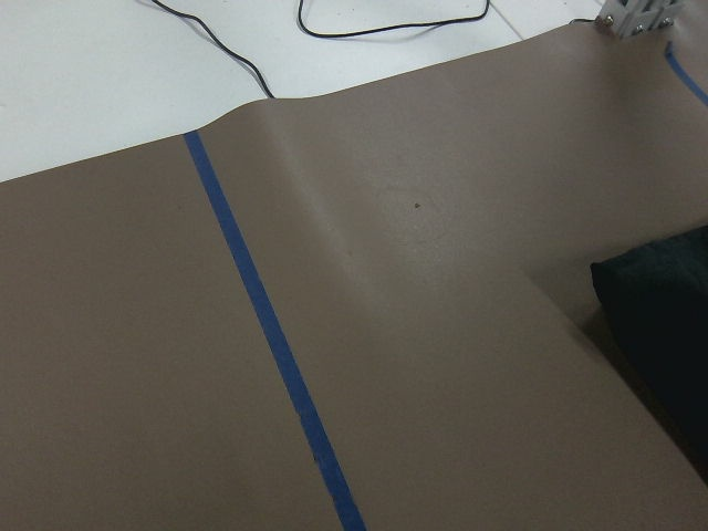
Quick one: depth of point [662, 343] in mm? Answer: 303
Point [366, 316] is less than 200mm from camera, true? Yes or no? Answer: no
What is the true 3D distance from point [138, 208] to point [366, 316] in mm? Answer: 161
I want the one farther from the camera, point [353, 103] or point [138, 208]. Answer: point [353, 103]
